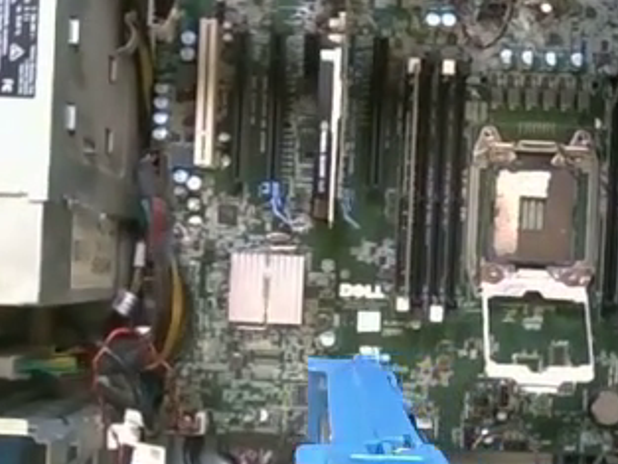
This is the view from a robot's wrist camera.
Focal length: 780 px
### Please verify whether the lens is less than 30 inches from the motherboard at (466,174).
Yes

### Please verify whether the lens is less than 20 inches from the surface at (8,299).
Yes

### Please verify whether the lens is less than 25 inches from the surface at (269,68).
Yes

